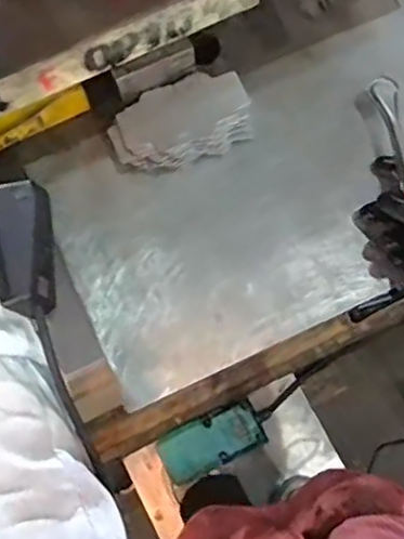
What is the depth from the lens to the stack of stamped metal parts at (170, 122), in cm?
64.4
